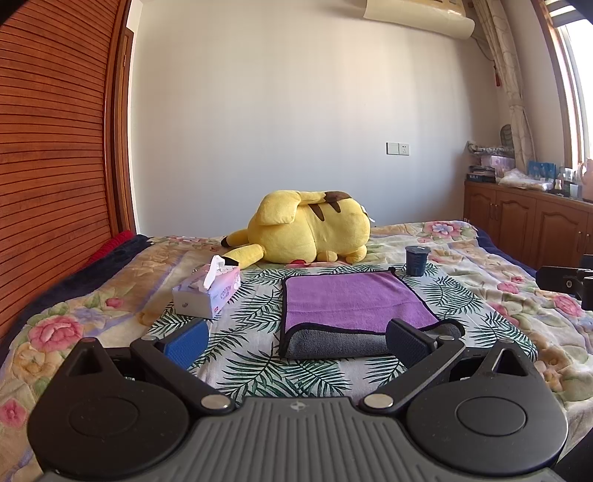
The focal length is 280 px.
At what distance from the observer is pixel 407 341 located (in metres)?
0.109

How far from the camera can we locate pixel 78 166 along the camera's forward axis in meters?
0.576

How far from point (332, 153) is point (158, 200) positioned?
118.9 centimetres

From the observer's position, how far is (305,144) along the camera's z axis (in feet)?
5.250

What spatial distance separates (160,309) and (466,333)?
0.566 meters

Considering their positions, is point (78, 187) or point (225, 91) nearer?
point (78, 187)

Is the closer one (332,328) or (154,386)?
(154,386)

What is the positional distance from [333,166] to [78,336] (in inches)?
62.69

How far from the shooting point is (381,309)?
47.3 centimetres

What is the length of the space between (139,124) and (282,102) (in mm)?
986

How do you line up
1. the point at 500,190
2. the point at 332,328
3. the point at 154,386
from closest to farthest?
the point at 154,386 < the point at 332,328 < the point at 500,190

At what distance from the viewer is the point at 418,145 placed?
1.609m

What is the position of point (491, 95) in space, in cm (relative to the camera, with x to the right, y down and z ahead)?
(147.9, -124.8, 146.0)

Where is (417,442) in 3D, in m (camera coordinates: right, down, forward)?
(0.025, 0.039, 0.044)

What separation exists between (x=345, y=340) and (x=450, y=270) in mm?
493

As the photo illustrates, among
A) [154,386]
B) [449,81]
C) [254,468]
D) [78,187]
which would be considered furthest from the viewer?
[449,81]

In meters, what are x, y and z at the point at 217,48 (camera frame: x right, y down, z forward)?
(-0.540, -1.362, 1.364)

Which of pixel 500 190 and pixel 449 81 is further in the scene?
pixel 449 81

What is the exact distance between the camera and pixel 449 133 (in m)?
1.579

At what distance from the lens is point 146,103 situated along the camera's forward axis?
1447 millimetres

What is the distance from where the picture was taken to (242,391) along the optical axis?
0.290 meters

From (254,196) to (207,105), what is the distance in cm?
68.6

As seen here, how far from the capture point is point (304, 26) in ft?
4.391
